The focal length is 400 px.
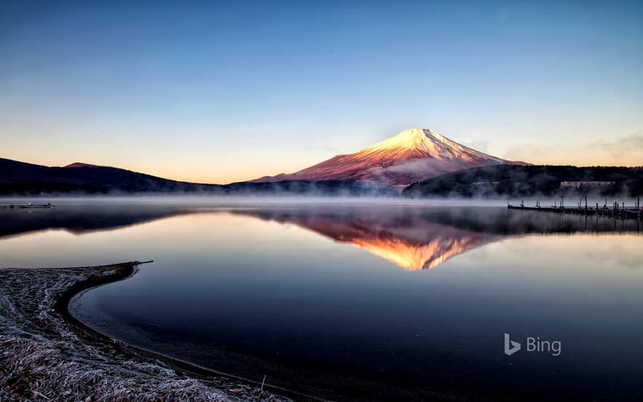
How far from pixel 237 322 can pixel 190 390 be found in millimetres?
3471

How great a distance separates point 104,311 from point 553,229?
34510 mm

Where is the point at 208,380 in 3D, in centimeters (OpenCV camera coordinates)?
(-140, 222, 495)

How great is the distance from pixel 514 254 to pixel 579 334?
11.3m

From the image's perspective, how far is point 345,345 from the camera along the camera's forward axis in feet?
21.5

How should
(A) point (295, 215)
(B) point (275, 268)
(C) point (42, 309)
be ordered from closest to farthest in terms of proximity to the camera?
(C) point (42, 309) < (B) point (275, 268) < (A) point (295, 215)

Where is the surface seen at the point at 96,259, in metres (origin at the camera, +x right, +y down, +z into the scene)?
(-8.56, 2.24, 15.21)

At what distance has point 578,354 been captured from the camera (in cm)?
628

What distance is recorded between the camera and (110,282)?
1087 cm

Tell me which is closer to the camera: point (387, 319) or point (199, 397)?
point (199, 397)

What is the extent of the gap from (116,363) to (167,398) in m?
1.45

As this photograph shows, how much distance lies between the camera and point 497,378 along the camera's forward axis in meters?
5.37

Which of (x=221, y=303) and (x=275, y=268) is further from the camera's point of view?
(x=275, y=268)

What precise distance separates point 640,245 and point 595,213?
1692 inches

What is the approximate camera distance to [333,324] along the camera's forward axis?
7688 mm

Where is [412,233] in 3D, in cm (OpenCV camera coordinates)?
(610, 218, 2678)

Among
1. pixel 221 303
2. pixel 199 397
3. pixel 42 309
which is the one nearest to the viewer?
pixel 199 397

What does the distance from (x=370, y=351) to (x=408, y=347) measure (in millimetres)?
659

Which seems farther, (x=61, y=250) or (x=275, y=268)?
(x=61, y=250)

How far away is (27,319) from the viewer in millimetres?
6914

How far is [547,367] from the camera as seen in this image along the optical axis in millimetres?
5820

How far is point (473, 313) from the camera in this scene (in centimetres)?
847

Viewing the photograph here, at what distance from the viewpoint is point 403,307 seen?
8.95 m
